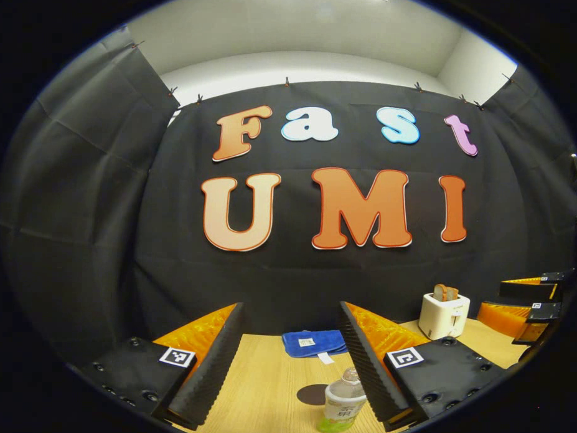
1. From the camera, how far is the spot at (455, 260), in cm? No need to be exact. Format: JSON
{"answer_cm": 52}
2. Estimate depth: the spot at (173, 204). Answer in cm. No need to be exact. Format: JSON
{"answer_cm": 72}
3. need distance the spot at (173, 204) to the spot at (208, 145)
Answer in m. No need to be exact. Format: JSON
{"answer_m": 0.36}
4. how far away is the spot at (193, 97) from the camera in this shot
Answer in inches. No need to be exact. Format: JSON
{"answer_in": 45}
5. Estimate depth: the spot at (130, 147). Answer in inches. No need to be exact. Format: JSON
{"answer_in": 27}
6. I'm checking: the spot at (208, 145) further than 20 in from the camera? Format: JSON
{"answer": true}
